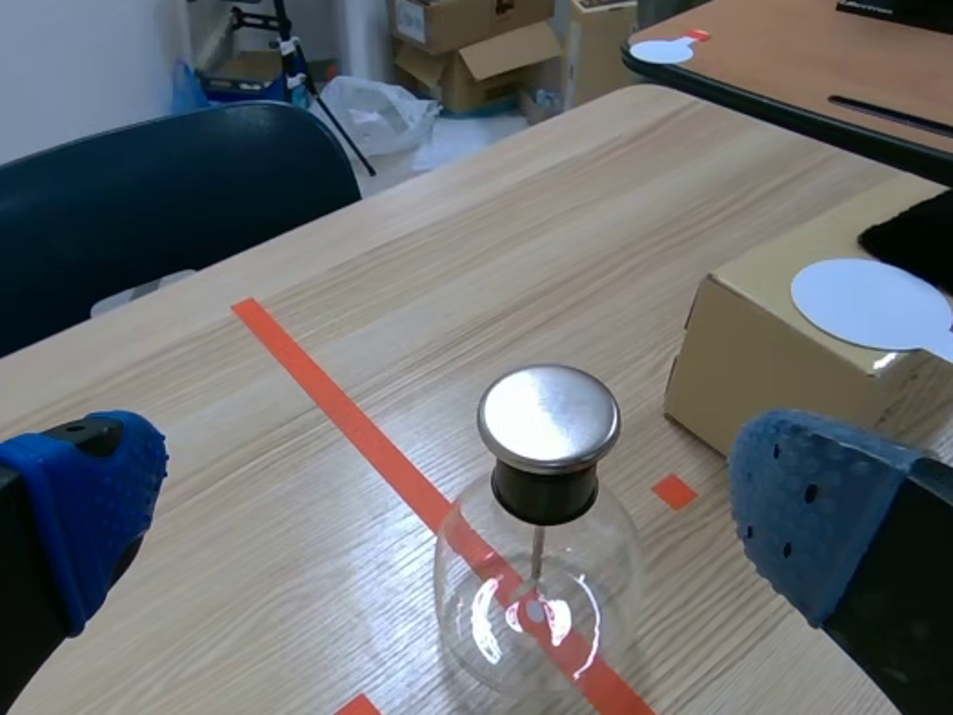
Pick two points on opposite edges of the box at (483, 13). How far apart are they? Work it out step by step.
Physical size ~ 49.0 cm
Edges: (391, 25), (553, 4)
Size in pixels = sqrt((553 - 391)**2 + (25 - 4)**2) = 163 px
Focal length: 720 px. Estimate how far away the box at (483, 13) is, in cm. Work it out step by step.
Distance = focal length * physical size / size in pixels = 720 * 49.0 / 163 = 216.4 cm
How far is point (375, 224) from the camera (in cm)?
61.8
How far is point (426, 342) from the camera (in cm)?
50.8
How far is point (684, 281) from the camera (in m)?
0.533
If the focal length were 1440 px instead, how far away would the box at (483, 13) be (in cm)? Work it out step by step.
Distance = focal length * physical size / size in pixels = 1440 * 49.0 / 163 = 432.9 cm
